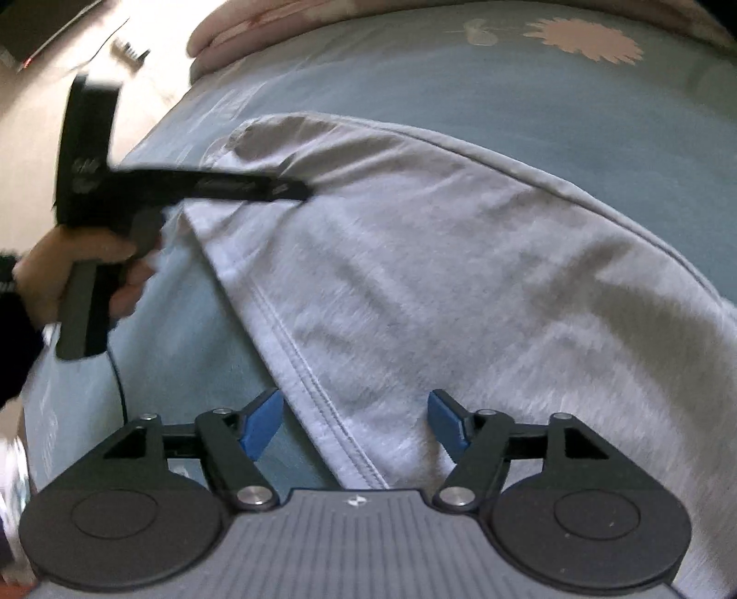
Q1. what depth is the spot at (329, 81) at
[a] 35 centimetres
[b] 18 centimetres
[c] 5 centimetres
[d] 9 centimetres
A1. [a]

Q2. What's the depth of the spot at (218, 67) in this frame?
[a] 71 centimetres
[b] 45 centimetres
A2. [a]

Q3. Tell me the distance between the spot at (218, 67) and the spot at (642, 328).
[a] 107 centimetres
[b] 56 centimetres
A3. [a]

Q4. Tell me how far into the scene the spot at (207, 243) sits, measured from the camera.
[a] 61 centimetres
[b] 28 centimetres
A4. [b]

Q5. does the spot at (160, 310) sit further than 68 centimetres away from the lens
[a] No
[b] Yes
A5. [a]

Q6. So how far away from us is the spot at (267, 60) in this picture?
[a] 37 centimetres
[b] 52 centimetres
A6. [b]

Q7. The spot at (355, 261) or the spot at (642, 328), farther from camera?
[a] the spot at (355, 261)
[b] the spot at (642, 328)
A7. [a]

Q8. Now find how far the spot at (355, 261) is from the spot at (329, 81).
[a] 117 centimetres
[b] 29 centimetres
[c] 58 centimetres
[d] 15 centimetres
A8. [b]

